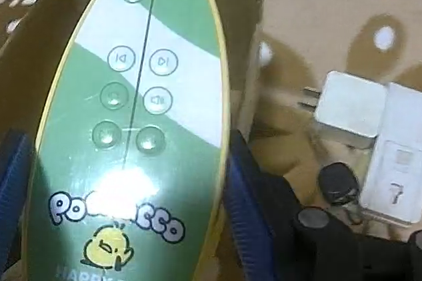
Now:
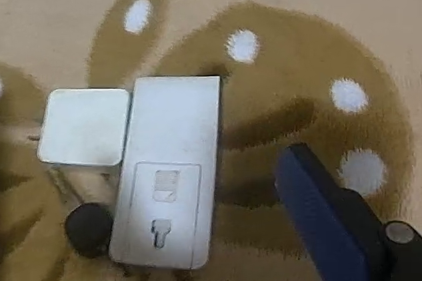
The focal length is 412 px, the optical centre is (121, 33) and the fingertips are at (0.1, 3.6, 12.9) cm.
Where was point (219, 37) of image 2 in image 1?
out of view
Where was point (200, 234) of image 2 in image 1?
[418, 201]
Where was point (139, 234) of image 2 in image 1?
[381, 190]
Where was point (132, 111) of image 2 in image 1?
[387, 104]
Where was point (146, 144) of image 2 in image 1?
[393, 129]
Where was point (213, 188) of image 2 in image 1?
out of view
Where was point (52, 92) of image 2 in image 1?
[330, 72]
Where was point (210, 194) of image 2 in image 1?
out of view
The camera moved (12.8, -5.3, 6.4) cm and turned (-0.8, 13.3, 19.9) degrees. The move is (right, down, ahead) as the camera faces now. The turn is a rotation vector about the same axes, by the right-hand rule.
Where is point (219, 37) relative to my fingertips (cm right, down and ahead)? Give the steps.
In image 1: out of view, so can't triangulate
Depth by eye ≈ 25.2 cm
Right of the camera = (x − centre x) × depth ÷ focal length = (219 − 121) × 25.2 ÷ 412 = 6.0 cm
Down from the camera = (y − centre y) × depth ÷ focal length = (37 − 33) × 25.2 ÷ 412 = 0.2 cm
From the fingertips = (right, down, depth) − fingertips = (6.0, 0.2, 25.2) − (0.1, 3.6, 12.9) = (5.9, -3.4, 12.3) cm
Would closing now pinch that exact spot? no
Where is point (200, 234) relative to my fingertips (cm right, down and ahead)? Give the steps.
In image 1: (418, 201)
Lens distortion: significant, but it mostly cancels in the depth
With the camera's turn undone = (418, 201) rotated by (0.8, -13.3, -19.9) degrees = (323, 92)
Parallax in y = 92 − 234 = -142 px
Pixels from centre = 92 − 33 = 59 px
Depth = (focal length × move down − pixels from centre × move ahead) ÷ parallax = (412 × (-5.3) − 59 × 6.4) ÷ (-142) = (-2183.6 − 377.6) ÷ (-142) = -2561.2 ÷ (-142) = 18.0 cm
Right of the camera ≈ 3.8 cm
Down from the camera ≈ 9.7 cm
From the fingertips = (right, down, depth) − fingertips = (3.8, 9.7, 18.0) − (0.1, 3.6, 12.9) = (3.7, 6.1, 5.1) cm
Would closing now pinch that exact spot? no
